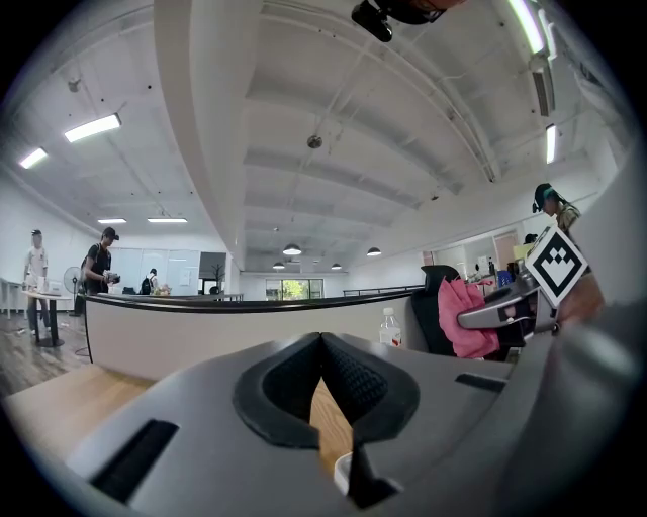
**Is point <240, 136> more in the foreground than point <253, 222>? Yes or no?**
Yes.

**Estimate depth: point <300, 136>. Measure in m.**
2.23

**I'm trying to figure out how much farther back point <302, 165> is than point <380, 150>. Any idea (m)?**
0.39

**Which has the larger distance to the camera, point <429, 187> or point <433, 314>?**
point <429, 187>

